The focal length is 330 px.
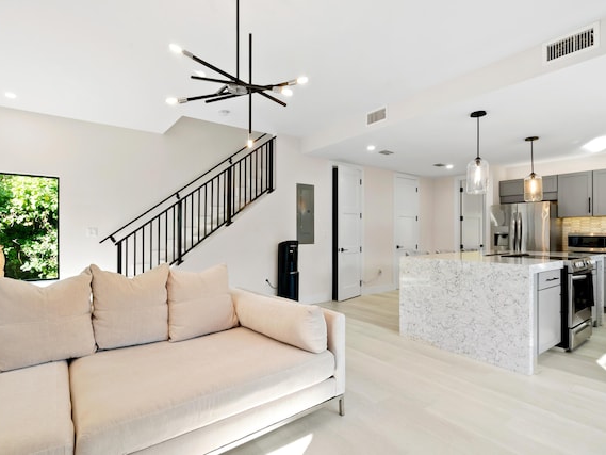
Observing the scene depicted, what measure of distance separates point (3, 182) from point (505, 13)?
5508 millimetres

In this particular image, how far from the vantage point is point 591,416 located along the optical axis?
233 cm

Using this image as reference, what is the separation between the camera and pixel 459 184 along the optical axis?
24.7ft

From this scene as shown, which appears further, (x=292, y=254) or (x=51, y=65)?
(x=292, y=254)

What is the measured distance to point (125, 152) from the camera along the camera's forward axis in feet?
15.8

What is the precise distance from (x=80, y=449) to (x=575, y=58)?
156 inches

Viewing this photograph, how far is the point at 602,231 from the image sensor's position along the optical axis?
19.2 feet

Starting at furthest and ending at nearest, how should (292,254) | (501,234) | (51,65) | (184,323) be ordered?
(501,234) > (292,254) > (51,65) > (184,323)

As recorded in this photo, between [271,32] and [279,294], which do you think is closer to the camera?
[271,32]

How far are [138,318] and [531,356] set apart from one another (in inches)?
128

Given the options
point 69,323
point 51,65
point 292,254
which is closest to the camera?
point 69,323

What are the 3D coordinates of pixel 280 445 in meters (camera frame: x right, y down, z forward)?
(-0.13, 1.30, 1.99)

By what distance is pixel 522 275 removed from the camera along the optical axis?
3.05 metres

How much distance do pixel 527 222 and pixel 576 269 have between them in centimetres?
283

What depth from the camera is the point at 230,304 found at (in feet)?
8.81

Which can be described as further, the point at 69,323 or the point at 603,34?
the point at 603,34

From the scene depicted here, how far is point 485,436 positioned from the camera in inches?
82.7

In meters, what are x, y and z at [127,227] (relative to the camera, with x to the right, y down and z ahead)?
(-2.55, 0.00, 4.79)

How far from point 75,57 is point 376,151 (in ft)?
13.2

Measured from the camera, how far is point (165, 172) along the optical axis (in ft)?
17.1

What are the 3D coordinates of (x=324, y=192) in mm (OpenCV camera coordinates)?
(371, -616, 5878)

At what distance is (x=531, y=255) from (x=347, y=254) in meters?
2.80

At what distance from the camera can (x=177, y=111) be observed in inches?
167
